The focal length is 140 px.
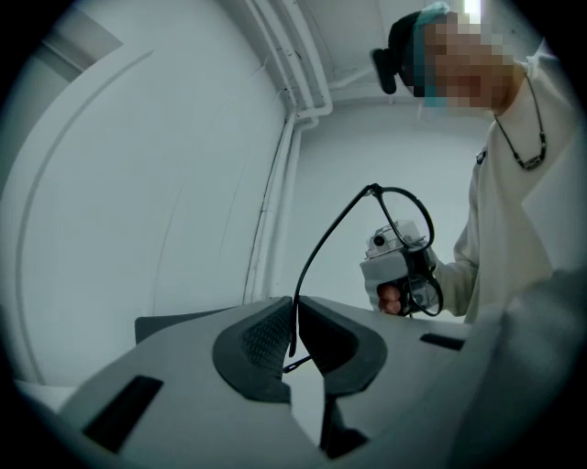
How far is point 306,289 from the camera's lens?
90.0cm

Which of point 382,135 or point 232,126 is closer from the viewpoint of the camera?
point 232,126

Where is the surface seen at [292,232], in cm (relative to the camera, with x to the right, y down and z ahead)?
(-0.9, 0.3, 105.3)

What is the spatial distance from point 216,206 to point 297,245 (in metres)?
0.605

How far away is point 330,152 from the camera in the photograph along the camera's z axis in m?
1.204

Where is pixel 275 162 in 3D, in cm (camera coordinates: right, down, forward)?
(-14.0, -55.0, 102.5)

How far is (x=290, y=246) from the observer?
3.338 ft

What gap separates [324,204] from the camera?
1056mm

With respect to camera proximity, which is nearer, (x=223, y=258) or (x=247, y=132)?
(x=223, y=258)

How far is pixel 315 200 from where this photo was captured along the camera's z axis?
108.7 cm

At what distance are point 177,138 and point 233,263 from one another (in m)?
0.634

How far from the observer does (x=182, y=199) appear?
1.464 feet

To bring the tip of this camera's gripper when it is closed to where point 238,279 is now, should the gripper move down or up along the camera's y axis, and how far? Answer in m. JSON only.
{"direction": "down", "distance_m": 0.218}

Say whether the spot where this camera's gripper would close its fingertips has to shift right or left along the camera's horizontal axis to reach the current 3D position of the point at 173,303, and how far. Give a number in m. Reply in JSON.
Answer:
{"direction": "left", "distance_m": 0.468}

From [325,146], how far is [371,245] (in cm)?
138.5

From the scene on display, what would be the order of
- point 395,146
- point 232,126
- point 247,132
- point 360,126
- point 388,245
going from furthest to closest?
1. point 360,126
2. point 395,146
3. point 247,132
4. point 232,126
5. point 388,245

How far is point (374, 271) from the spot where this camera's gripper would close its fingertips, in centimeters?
8.4

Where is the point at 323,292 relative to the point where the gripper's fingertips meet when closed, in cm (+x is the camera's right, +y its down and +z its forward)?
(19.1, 35.3, 75.6)

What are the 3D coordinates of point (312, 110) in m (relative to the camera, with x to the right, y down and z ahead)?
(0.191, -1.227, 1.125)

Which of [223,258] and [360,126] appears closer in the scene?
[223,258]

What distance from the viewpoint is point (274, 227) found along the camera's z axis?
1018mm

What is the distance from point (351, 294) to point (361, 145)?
1322 mm

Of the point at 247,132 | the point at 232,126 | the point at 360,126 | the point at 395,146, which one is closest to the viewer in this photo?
the point at 232,126

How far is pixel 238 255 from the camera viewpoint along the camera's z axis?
0.726 meters

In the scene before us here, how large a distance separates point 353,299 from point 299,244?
52.8 cm

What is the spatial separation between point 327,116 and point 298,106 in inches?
18.33

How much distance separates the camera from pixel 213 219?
22.96 inches
